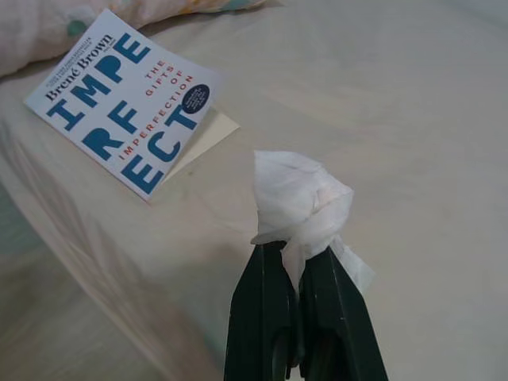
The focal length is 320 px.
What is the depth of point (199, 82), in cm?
31.4
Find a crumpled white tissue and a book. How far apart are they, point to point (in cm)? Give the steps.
Crumpled white tissue: pixel (306, 203), depth ≈ 8.1 cm
Book: pixel (123, 99), depth ≈ 32.8 cm
Difference across the image ≈ 17.8 cm
Depth difference = 32.8 - 8.1 = 24.7 cm
Total distance = √(difference across the image² + depth difference²) = √(17.8² + 24.7²) = 30.4 cm
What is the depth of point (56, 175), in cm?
30.1
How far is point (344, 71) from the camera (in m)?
0.492
